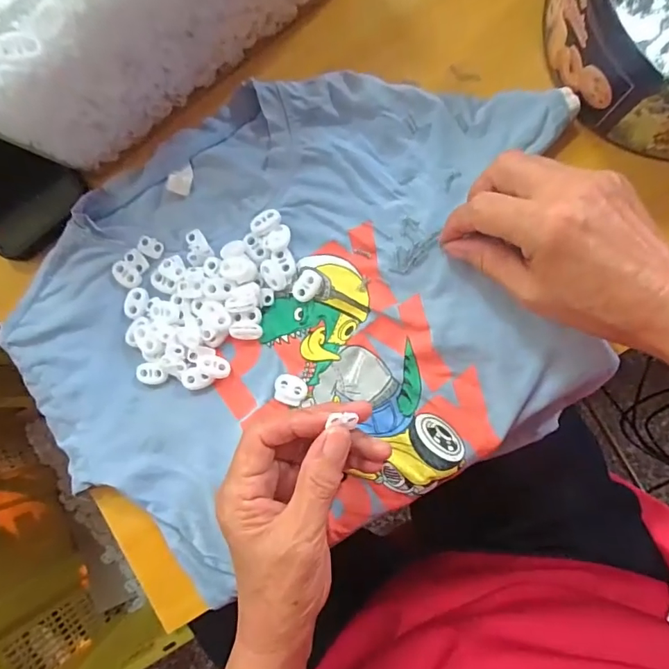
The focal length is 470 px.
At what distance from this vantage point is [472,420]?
307mm

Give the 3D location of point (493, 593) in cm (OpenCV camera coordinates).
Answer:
(11.2, 18.2, 32.8)

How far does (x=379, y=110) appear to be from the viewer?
0.321 m

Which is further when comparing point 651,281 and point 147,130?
point 147,130

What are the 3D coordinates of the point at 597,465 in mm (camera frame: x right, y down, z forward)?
(239, 119, 422)

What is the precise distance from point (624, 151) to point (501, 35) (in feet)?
0.395

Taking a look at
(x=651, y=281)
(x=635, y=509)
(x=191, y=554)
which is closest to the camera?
(x=651, y=281)

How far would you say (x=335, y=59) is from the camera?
34.7 cm

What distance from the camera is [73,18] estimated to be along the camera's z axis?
229 mm

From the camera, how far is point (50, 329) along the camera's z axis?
329 millimetres

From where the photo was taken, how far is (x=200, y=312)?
0.321 metres

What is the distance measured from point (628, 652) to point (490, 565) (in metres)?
0.108

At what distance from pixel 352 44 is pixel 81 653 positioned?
91.0cm

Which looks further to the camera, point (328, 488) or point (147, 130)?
point (147, 130)

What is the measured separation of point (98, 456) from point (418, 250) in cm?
26.4

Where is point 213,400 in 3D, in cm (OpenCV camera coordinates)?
(-8.6, 4.7, 33.0)

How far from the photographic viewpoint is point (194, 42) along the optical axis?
0.981ft

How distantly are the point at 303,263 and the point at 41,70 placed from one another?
176mm

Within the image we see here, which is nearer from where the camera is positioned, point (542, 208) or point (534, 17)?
point (542, 208)

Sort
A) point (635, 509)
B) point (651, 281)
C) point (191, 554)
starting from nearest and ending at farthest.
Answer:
point (651, 281) < point (191, 554) < point (635, 509)

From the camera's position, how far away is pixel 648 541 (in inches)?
15.37

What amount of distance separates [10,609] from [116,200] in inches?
27.07

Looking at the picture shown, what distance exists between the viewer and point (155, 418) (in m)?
0.331
